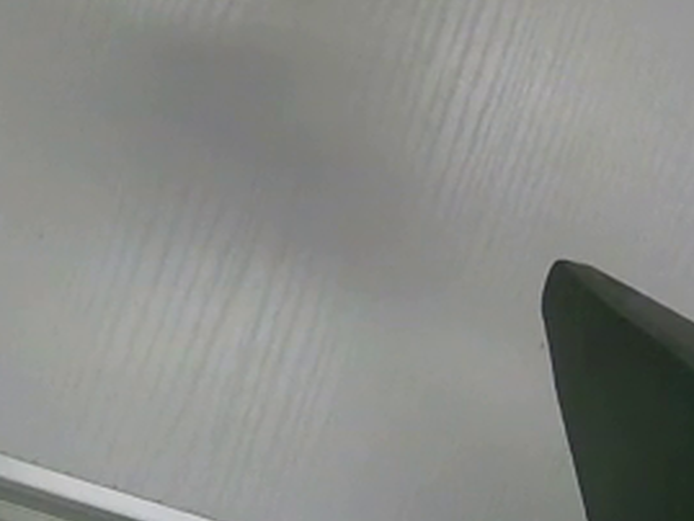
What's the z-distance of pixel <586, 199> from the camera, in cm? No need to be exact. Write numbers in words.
thirty centimetres
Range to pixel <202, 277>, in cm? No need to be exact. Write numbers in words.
thirty centimetres
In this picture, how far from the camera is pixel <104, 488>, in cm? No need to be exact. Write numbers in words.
thirty-two centimetres
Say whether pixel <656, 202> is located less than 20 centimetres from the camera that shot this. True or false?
false
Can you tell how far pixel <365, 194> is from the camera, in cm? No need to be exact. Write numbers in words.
thirty centimetres
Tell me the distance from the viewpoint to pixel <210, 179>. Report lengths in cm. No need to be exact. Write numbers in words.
twenty-nine centimetres
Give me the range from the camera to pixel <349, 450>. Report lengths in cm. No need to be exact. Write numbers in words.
thirty-two centimetres
